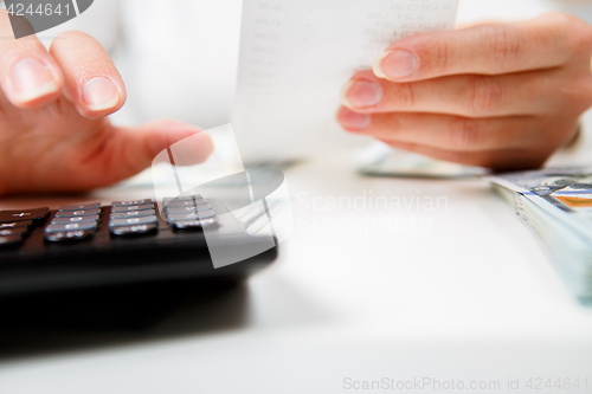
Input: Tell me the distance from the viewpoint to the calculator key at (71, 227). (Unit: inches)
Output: 5 inches.
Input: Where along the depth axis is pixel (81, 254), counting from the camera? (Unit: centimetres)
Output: 12 centimetres.
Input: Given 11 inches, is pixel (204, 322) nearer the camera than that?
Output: Yes.
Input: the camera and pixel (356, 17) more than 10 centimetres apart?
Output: Yes.
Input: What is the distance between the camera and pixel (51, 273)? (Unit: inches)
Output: 4 inches.
